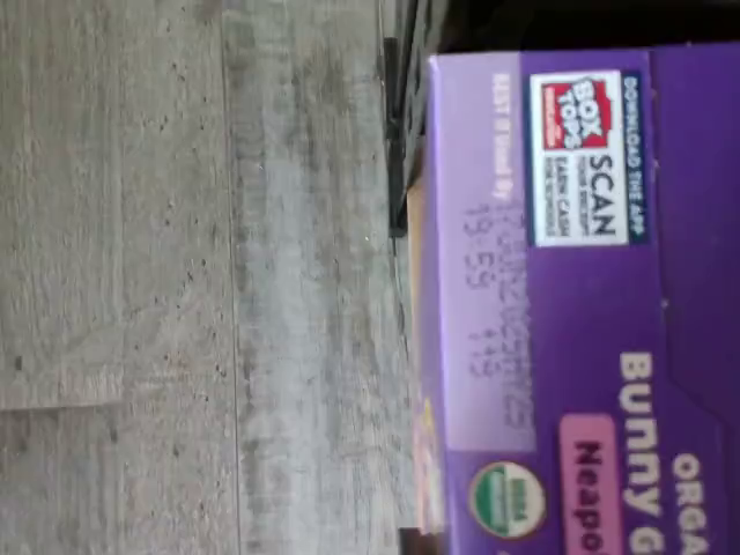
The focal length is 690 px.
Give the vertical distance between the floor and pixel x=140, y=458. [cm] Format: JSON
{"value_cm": 0.0}

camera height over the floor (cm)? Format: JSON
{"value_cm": 36.9}

